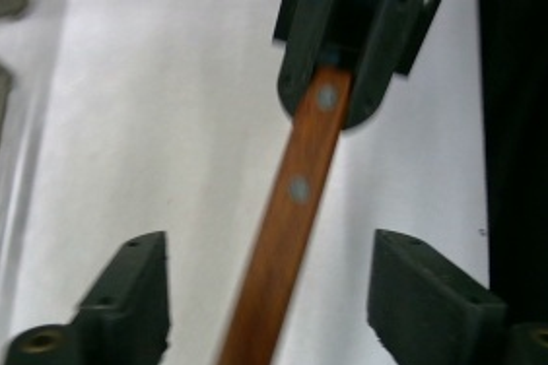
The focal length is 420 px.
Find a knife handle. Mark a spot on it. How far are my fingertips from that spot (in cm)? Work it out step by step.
Where the fingertips would meet: at (272, 261), depth ≈ 11.4 cm
Knife handle: at (280, 241), depth ≈ 11.3 cm
Forward = object depth - fingertip depth = 11.3 - 11.4 = -0.1 cm
Right of the fingertips ≈ 0.2 cm
Down from the fingertips ≈ -0.5 cm
Total distance = √(forward² + right² + down²) = √((-0.1)² + 0.2² + (-0.5)²) = 0.5 cm
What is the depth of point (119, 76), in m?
0.226
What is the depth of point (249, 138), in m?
0.204
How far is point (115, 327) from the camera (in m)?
0.070
